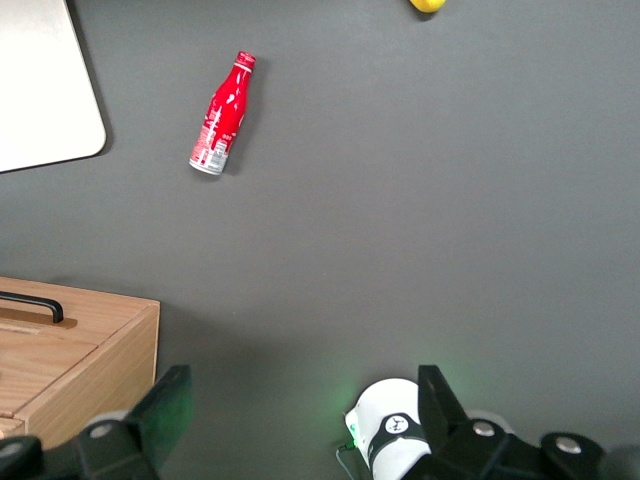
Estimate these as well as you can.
(1) What is the distance between point (255, 463) and point (430, 64), measured point to point?
a) 20.2 cm
b) 80.2 cm
c) 40.2 cm
d) 10.1 cm
Solution: b) 80.2 cm
(2) Along the viewing direction, how far away is point (442, 223)?
a) 34.2 cm
b) 17.6 cm
c) 66.4 cm
Solution: c) 66.4 cm
(3) What distance separates point (555, 437) from the camera?
a) 3.5 cm
b) 2.1 cm
c) 5.7 cm
d) 9.2 cm
Solution: d) 9.2 cm
